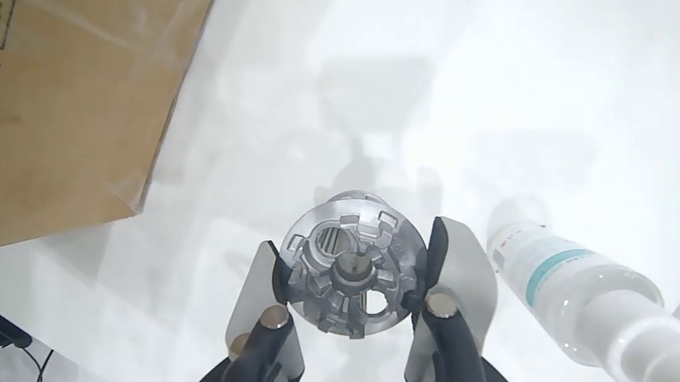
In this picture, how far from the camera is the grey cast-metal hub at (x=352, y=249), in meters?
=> approx. 0.112 m
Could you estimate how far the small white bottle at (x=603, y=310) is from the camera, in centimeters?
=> approx. 9.8 cm
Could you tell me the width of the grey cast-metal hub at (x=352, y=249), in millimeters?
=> approx. 55 mm
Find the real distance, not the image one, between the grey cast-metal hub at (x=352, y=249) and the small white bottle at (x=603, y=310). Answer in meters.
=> approx. 0.089 m
